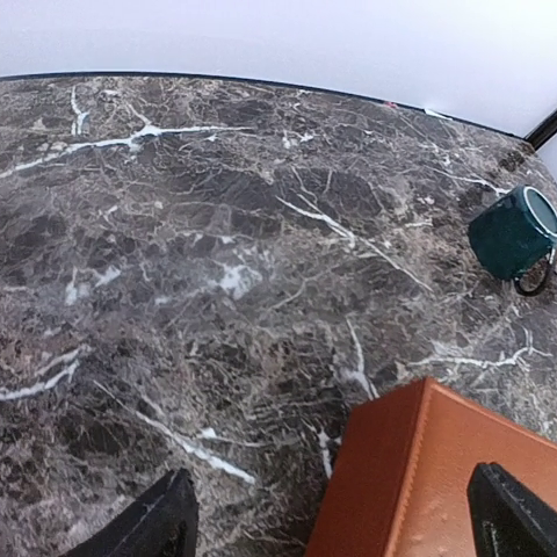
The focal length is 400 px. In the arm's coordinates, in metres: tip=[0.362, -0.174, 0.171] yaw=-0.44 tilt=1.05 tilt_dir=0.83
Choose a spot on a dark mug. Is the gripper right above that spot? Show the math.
Dark mug: at (516, 232)
Spot straight below the gripper: (214, 493)
Offset right in the image ≈ 0.272 m
Offset up in the image ≈ 0.247 m
Image right, in the arm's axes = (cos(yaw), sin(yaw)) = (cos(-0.44), sin(-0.44)) = (0.905, -0.426)
Image up, in the arm's axes = (-sin(yaw), cos(yaw)) = (0.426, 0.905)
Move = offset right × image right + offset up × image up = 0.272 × (0.905, -0.426) + 0.247 × (0.426, 0.905) = (0.351, 0.108) m
Target = tip + move = (0.362, -0.174) + (0.351, 0.108) = (0.713, -0.066) m
Distance to move = √(0.351² + 0.108²) = 0.367 m
Lined up (within 0.02 m)? 0.367 ≥ 0.02, so no
